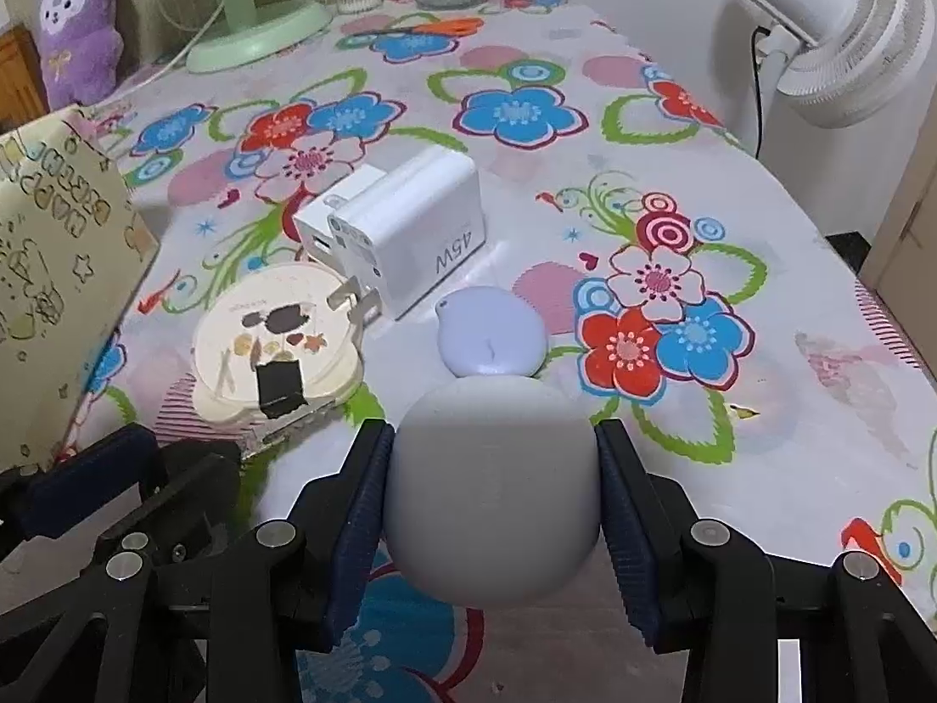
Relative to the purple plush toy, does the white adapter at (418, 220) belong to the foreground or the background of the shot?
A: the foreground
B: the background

A: the foreground

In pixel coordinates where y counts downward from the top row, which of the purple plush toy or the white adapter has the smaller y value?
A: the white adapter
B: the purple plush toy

B: the purple plush toy

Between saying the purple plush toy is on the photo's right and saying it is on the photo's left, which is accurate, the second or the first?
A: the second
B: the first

A: the second

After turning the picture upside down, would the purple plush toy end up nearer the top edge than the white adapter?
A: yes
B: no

B: no

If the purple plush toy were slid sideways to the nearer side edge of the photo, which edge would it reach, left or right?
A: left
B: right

A: left

